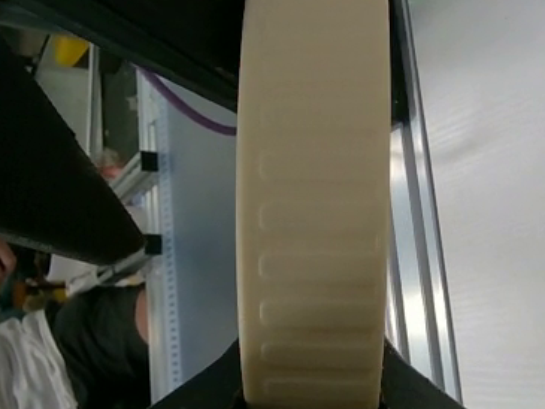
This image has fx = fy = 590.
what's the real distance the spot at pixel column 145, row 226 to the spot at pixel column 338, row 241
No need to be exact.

Approx. 827mm

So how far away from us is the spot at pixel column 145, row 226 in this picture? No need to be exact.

Approx. 882mm

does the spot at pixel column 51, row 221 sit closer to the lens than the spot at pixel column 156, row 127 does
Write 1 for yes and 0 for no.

1

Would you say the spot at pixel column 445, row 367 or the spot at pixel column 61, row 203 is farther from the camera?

The spot at pixel column 445, row 367

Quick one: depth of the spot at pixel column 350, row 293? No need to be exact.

Approx. 80mm

